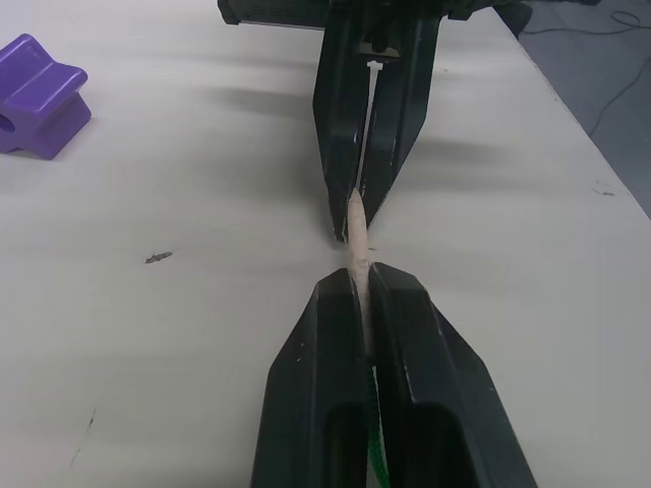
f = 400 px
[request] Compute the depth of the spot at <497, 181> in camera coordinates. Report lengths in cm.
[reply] approximately 14.7cm
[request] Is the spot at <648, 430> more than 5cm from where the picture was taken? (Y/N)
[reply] Y
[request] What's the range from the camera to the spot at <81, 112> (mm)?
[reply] approximately 152mm
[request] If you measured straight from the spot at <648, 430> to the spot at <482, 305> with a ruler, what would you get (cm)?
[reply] approximately 4.5cm
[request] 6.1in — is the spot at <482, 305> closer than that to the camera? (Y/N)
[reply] Y
